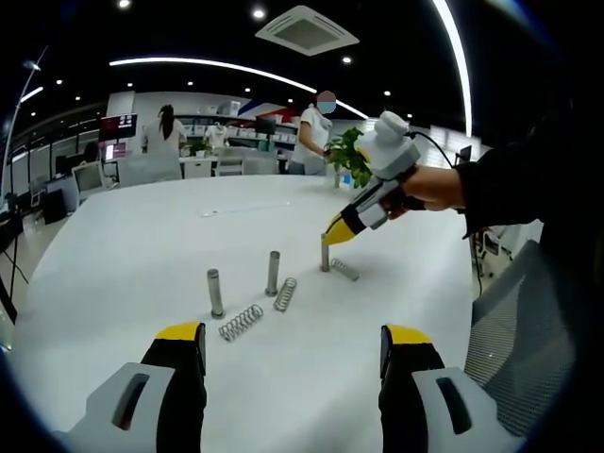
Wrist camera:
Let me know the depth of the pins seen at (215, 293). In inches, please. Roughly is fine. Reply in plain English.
The pins seen at (215, 293) has a depth from the camera of 7 inches.
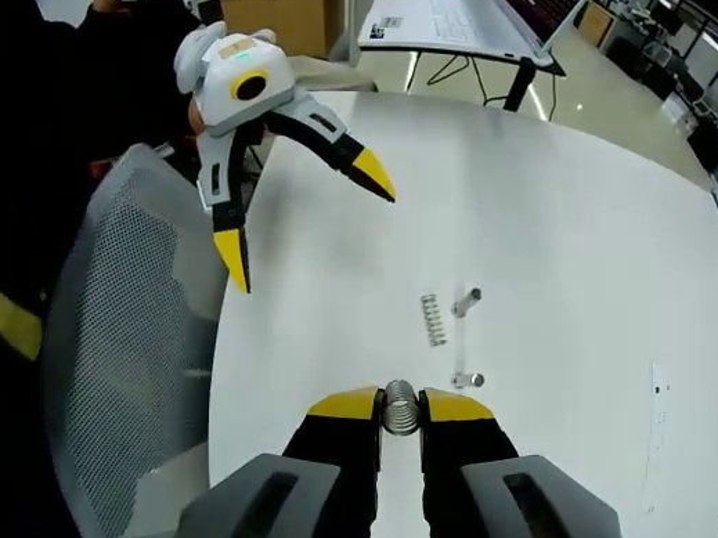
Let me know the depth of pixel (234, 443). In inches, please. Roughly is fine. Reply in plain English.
Pixel (234, 443) has a depth from the camera of 10 inches.
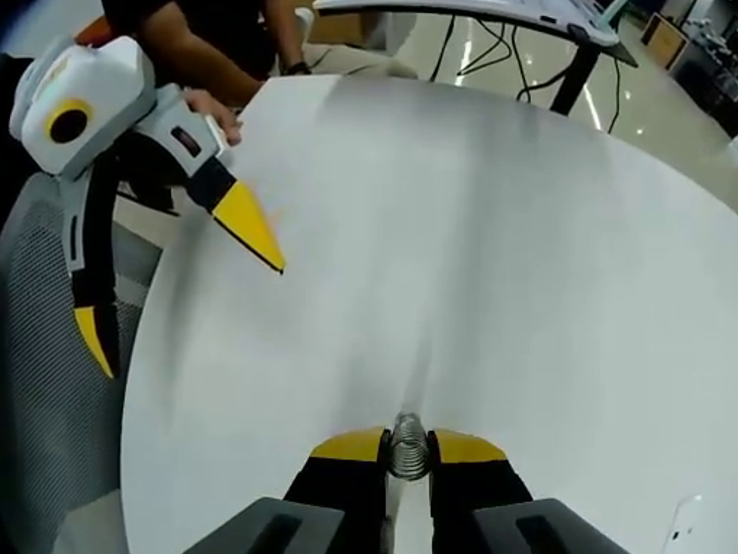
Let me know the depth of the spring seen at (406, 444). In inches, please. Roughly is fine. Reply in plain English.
The spring seen at (406, 444) has a depth from the camera of 4 inches.
